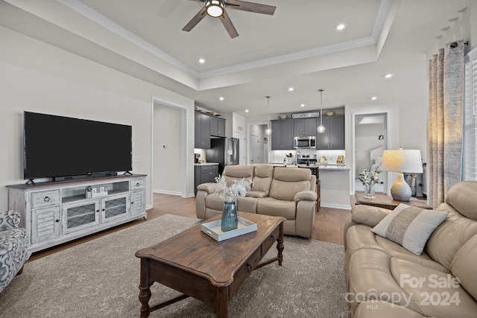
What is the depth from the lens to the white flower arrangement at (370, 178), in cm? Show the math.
Edge pixels: (357, 177), (379, 176)
Physical size parallel to the image plane: about 28.9 cm
Size in the image = sqrt((379 - 357)^2 + (177 - 176)^2) = 22 px
Focal length: about 200 px
Depth = focal length * physical size / size in the image = 200 * 28.9 / 22 = 262.7 cm
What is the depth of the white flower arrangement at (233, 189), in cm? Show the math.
Edge pixels: (215, 188), (250, 188)
Physical size parallel to the image plane: about 31.7 cm
Size in the image = 250 - 215 = 35 px
Depth = focal length * physical size / size in the image = 200 * 31.7 / 35 = 181.1 cm
